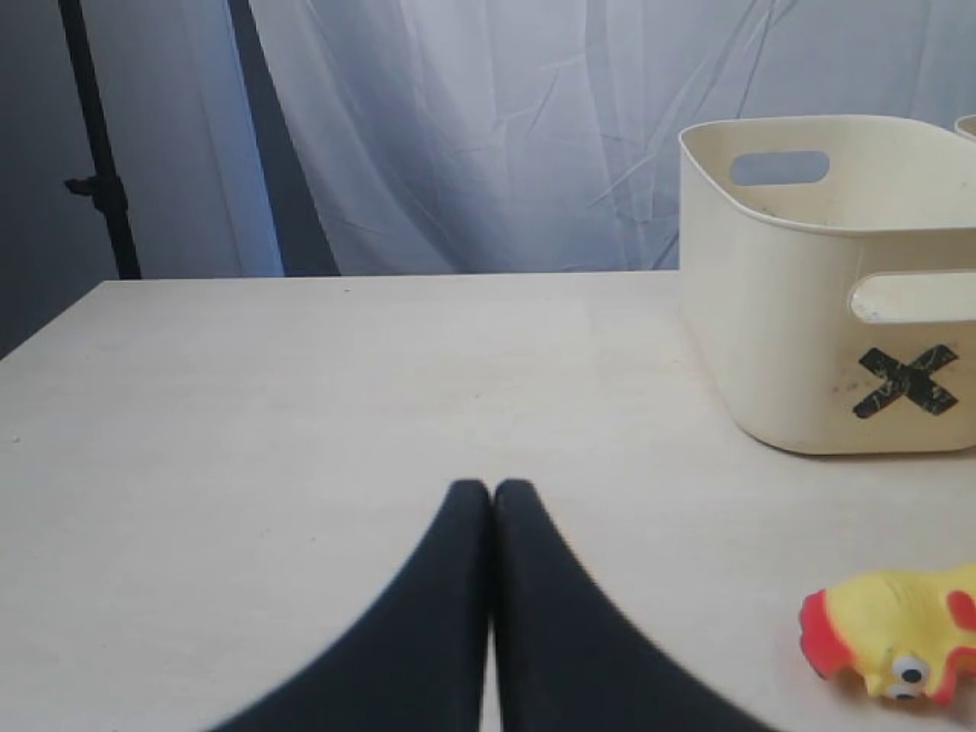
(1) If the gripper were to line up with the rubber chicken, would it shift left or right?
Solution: right
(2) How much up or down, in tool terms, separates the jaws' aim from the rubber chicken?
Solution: down 5.4 in
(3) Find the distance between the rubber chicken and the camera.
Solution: 11.4 in
